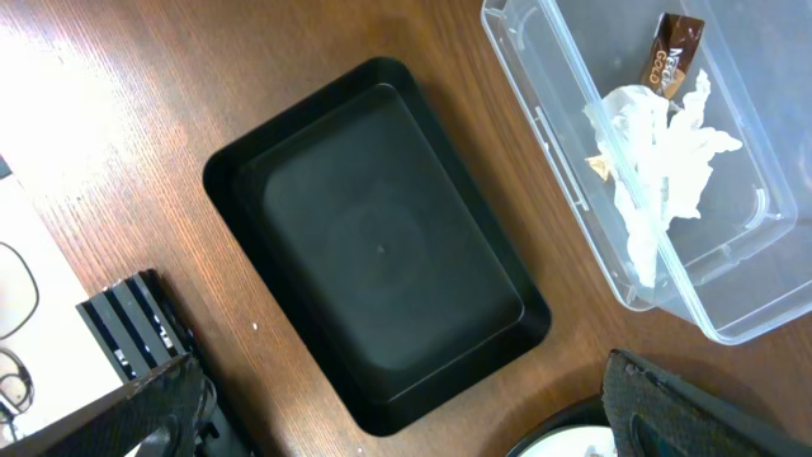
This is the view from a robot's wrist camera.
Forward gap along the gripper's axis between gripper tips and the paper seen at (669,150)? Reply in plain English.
Depth-wise, along the approach, the paper lies in front of the fingers by 26.3 cm.
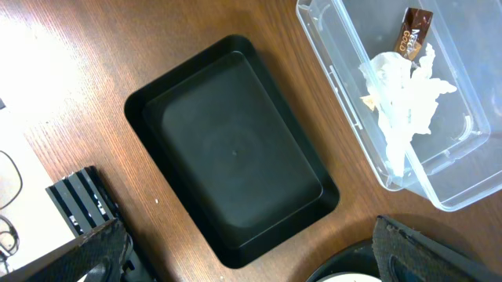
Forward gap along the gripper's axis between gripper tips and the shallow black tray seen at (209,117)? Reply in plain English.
Depth-wise, along the approach, the shallow black tray lies in front of the fingers by 27.0 cm.
